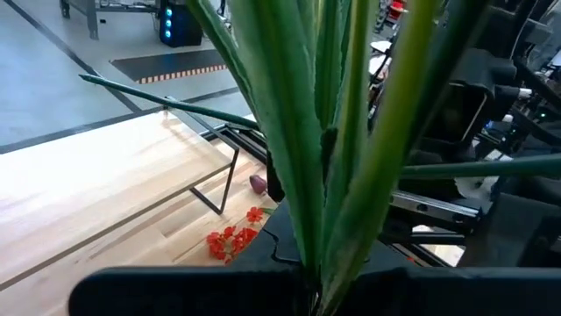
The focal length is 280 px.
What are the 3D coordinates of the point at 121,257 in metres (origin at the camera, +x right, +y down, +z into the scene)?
(-0.272, 0.164, 0.476)

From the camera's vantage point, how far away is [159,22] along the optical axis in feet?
10.954

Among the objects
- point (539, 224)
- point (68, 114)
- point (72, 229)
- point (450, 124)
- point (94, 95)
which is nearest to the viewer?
point (539, 224)

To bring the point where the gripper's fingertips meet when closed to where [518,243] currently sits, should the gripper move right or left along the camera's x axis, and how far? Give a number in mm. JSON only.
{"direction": "right", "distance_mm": 102}

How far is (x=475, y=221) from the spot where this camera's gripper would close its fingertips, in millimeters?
115

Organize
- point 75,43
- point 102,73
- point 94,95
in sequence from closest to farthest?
point 94,95 < point 102,73 < point 75,43

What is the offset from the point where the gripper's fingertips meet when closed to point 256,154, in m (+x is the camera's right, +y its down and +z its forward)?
(-0.083, -0.037, 0.688)

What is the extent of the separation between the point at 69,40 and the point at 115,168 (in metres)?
3.249

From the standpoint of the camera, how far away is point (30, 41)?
262.2cm

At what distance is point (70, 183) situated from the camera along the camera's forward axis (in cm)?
38.8

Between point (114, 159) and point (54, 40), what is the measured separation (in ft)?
10.769

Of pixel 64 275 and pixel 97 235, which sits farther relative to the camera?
pixel 64 275

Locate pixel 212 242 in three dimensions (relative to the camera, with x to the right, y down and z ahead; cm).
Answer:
(-13.3, 15.6, 53.9)

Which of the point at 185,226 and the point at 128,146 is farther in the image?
the point at 185,226

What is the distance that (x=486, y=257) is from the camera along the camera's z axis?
13.7 centimetres

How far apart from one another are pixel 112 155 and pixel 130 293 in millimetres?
487

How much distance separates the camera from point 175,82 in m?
2.785

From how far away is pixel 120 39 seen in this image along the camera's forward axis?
3147 mm

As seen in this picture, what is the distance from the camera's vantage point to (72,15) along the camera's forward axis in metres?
3.271

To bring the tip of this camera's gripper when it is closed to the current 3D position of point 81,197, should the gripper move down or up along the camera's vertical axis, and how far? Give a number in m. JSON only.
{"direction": "down", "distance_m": 0.031}

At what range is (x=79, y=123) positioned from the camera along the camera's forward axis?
78.39 inches

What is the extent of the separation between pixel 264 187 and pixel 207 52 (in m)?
3.307

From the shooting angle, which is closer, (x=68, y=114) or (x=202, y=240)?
(x=202, y=240)

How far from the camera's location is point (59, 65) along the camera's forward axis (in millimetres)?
2482

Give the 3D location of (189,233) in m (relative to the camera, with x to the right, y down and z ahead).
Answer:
(-0.180, 0.142, 0.549)

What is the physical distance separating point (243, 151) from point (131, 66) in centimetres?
253.0

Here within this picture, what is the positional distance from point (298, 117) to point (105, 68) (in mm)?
3120
